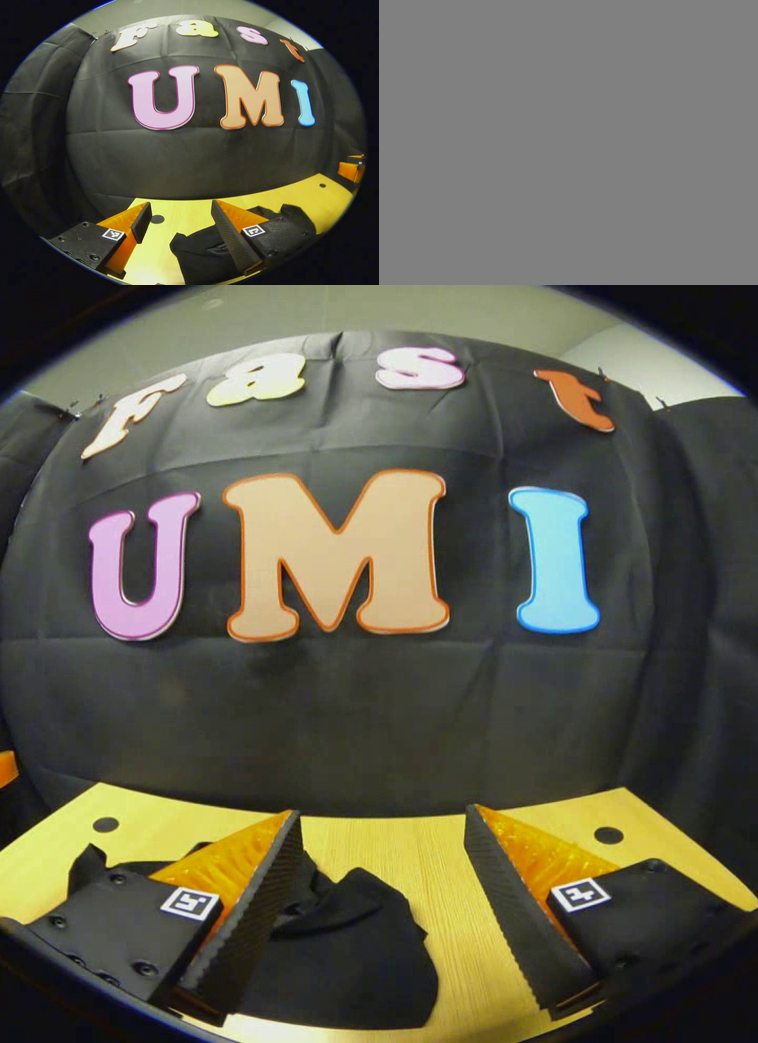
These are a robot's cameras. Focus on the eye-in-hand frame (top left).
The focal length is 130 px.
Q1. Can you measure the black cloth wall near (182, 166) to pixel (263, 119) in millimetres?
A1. ~397 millimeters.

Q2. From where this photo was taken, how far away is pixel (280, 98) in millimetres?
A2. ~436 millimeters.

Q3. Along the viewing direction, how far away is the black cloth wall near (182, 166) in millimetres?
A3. ~473 millimeters.

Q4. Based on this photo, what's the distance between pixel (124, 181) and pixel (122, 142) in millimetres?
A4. ~192 millimeters.

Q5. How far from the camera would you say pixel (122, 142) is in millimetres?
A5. ~459 millimeters.

